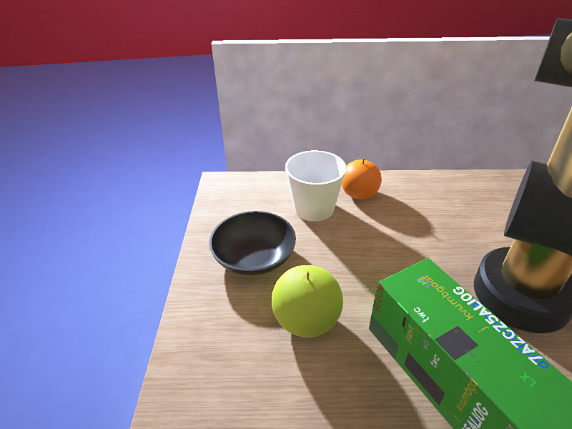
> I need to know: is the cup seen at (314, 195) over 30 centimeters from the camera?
Yes.
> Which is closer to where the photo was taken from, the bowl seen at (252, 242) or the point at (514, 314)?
The point at (514, 314).
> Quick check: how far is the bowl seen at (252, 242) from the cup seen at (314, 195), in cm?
10.6 centimeters.
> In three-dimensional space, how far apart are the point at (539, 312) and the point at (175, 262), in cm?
142.3 centimeters.
